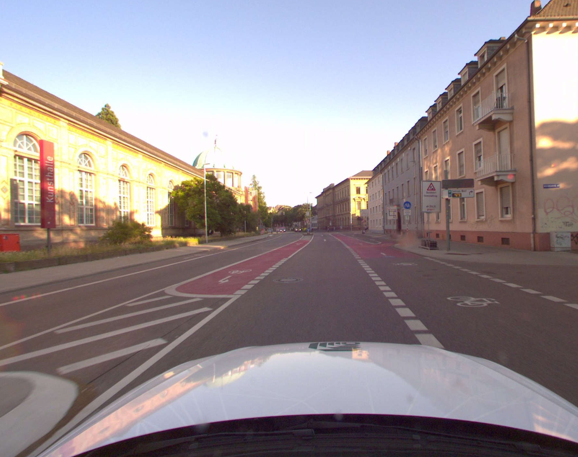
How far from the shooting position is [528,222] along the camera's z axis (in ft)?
48.8

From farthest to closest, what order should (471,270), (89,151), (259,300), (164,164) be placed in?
(164,164)
(89,151)
(471,270)
(259,300)

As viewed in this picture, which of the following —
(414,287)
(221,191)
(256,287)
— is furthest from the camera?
(221,191)

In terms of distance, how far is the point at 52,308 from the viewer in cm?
753

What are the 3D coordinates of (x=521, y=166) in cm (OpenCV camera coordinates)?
(1253, -327, 1530)

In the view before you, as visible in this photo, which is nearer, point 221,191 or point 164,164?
point 164,164

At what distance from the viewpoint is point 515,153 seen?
51.8 ft

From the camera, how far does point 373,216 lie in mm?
64878

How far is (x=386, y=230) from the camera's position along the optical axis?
2085 inches

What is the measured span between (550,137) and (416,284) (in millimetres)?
12933

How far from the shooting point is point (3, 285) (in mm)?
11156

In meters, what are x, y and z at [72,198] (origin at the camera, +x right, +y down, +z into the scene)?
(-15.52, -2.19, 25.27)

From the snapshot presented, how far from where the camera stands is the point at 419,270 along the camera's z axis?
10080mm

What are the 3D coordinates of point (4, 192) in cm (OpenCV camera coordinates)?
(-1594, -207, 2022)

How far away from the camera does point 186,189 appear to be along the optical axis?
40.5 m

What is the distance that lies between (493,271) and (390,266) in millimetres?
3343

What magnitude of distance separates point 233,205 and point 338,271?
104 feet

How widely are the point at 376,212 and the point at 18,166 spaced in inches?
2082

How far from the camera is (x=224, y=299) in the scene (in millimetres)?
6929

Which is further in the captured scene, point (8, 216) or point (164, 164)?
point (164, 164)

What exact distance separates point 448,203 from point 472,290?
22028 millimetres

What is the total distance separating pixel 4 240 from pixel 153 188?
19.9m

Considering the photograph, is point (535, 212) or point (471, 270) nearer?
point (471, 270)
